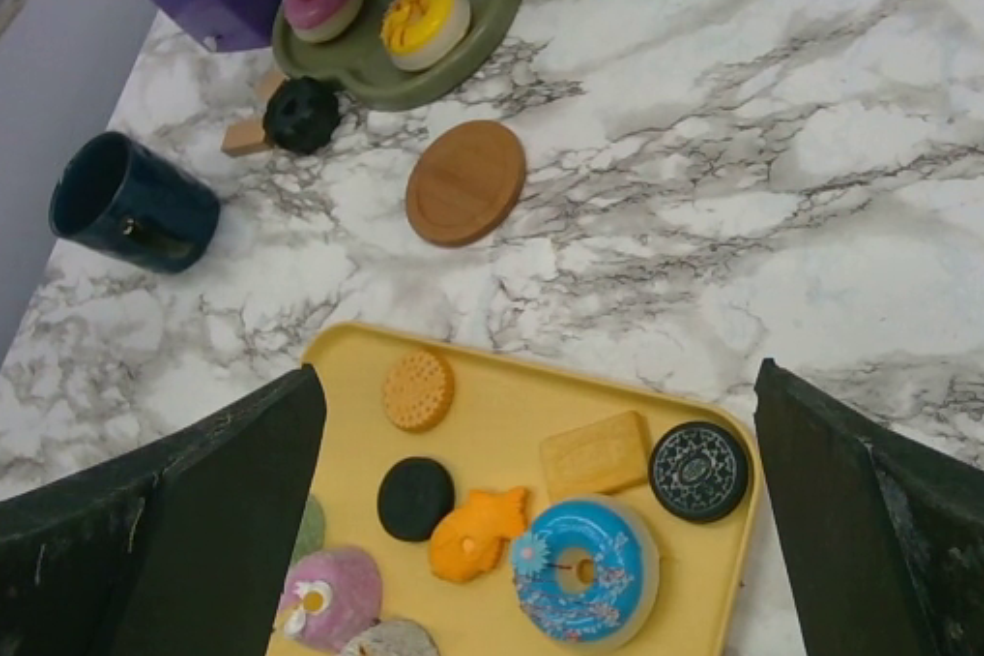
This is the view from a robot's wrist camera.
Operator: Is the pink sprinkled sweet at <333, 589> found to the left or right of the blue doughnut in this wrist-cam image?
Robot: left
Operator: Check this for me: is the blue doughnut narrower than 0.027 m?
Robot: no
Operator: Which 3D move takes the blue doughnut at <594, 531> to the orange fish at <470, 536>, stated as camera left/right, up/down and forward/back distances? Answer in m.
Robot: left: 0.062 m, down: 0.018 m and forward: 0.045 m
